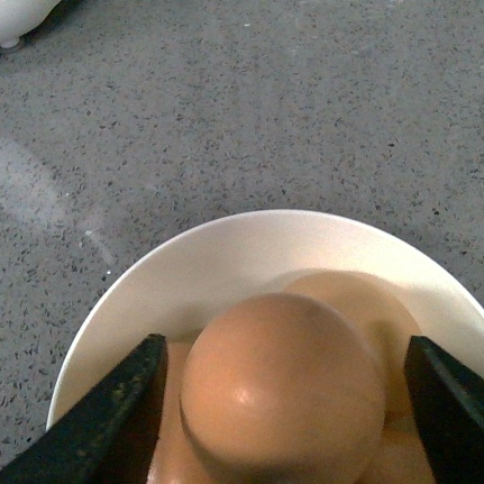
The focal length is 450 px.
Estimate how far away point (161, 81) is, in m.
0.252
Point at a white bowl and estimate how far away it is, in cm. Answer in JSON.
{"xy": [231, 258], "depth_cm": 14.2}
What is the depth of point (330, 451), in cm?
7.4
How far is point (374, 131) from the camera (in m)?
0.220
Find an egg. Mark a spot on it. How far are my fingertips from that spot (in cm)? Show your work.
Where the fingertips would meet: at (278, 348), depth ≈ 10.0 cm
Egg: at (283, 391), depth ≈ 7.2 cm
Ahead = object depth - fingertip depth = 7.2 - 10.0 = -2.8 cm
Right of the fingertips ≈ -0.1 cm
Down from the fingertips ≈ 0.1 cm
Distance = √(ahead² + right² + down²) = √((-2.8)² + (-0.1)² + 0.1²) = 2.8 cm
